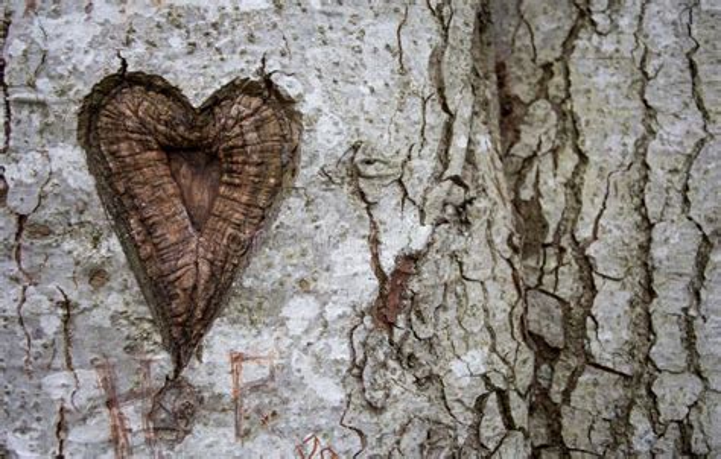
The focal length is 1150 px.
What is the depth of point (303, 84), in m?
0.594
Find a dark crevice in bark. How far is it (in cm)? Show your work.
Location: (69, 339)
Edge pixels: (60, 288), (73, 405)
Size in the image = √((73 - 60)² + (405 - 288)²) = 118 px
Physical size ≈ 6.0 cm
Distance = focal length × physical size / size in the image = 1150 × 6.0 / 118 = 58.5 cm
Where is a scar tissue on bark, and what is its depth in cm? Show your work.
Location: (187, 186)
Edge pixels: (175, 88), (178, 374)
Size in the image = √((178 - 175)² + (374 - 88)²) = 286 px
Physical size ≈ 14.6 cm
Distance = focal length × physical size / size in the image = 1150 × 14.6 / 286 = 58.7 cm
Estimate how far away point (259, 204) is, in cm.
59.3
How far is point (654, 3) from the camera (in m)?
0.682
